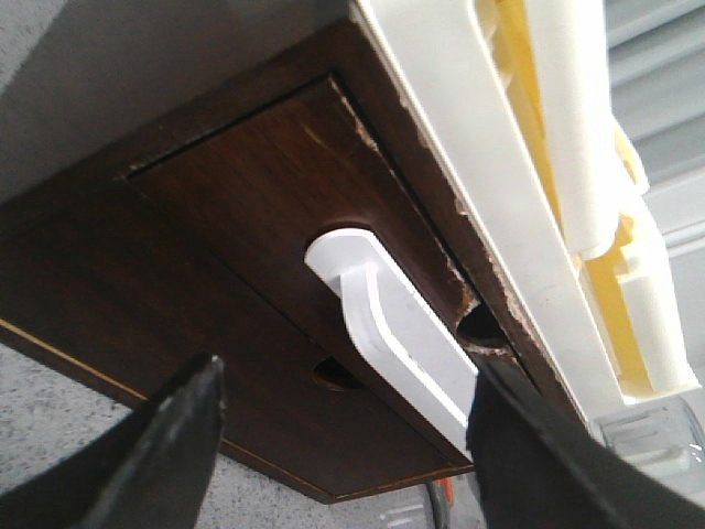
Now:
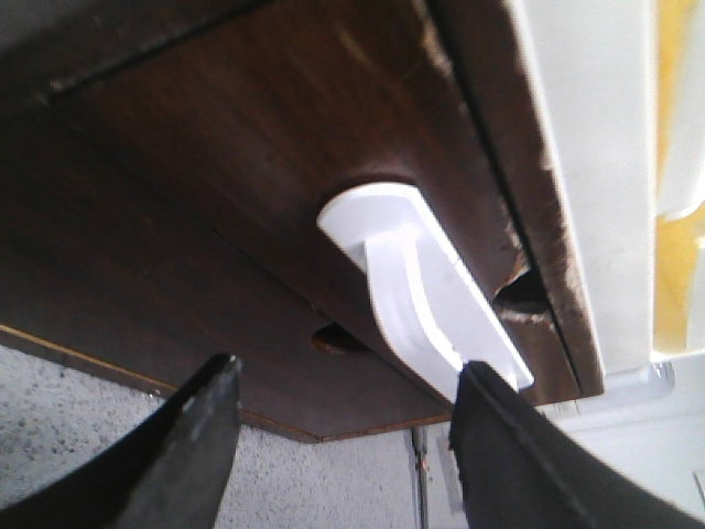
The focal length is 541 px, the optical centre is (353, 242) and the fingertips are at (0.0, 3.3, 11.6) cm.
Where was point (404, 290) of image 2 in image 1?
[366, 305]
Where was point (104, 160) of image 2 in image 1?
[158, 217]
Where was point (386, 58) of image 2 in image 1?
[335, 142]
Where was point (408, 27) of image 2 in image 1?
[345, 122]
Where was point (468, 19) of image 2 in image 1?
[382, 116]
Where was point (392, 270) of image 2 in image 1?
[358, 292]
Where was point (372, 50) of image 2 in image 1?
[326, 137]
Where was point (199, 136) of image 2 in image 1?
[221, 198]
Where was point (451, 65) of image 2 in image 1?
[377, 145]
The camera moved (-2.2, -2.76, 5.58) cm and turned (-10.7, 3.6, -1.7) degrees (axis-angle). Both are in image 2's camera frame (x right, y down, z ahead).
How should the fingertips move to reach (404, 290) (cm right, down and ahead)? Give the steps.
Same point in image 1: (366, 305)
Lens distortion: small
Without the rotation = (366, 305) rotated by (10.7, -3.6, 1.7) degrees = (332, 203)
Disparity in y = 203 - 290 = -87 px
Pixels from centre = 203 - 242 = -39 px
Depth = (focal length * move down - pixels from centre * move ahead) / disparity = (541 * (-2.76) - (-39) * 5.58) / (-87) = (-1493.16 - (-217.62)) / (-87) = -1275.54 / (-87) = 14.7 cm
Right of the camera = (x - centre x) * depth / focal length = (404 - 353) * 14.7 / 541 = 1.4 cm
Down from the camera = (y - centre y) * depth / focal length = (290 - 242) * 14.7 / 541 = 1.3 cm
From the fingertips = (right, down, depth) - fingertips = (1.4, 1.3, 14.7) - (0.0, 3.3, 11.6) = (1.4, -2.0, 3.1) cm
Between the fingers? no
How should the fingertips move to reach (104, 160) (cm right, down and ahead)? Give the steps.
Same point in image 1: (158, 217)
Lens distortion: small
Without the rotation = (158, 217) rotated by (10.7, -3.6, 1.7) degrees = (115, 105)
Disparity in y = 105 - 160 = -55 px
Pixels from centre = 105 - 242 = -137 px
Depth = (focal length * move down - pixels from centre * move ahead) / disparity = (541 * (-2.76) - (-137) * 5.58) / (-55) = (-1493.16 - (-764.46)) / (-55) = -728.7 / (-55) = 13.2 cm
Right of the camera = (x - centre x) * depth / focal length = (104 - 353) * 13.2 / 541 = -6.1 cm
Down from the camera = (y - centre y) * depth / focal length = (160 - 242) * 13.2 / 541 = -2.0 cm
From the fingertips = (right, down, depth) - fingertips = (-6.1, -2.0, 13.2) - (0.0, 3.3, 11.6) = (-6.1, -5.3, 1.6) cm
Between the fingers? no
